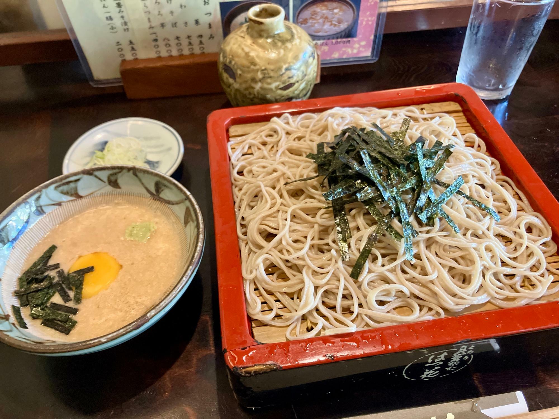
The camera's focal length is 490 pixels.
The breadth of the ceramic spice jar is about 3.2 inches.
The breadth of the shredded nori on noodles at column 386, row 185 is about 5.1 inches.
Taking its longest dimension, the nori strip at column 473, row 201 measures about 2.0 inches.
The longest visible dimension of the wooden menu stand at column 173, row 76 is 7.6 inches.
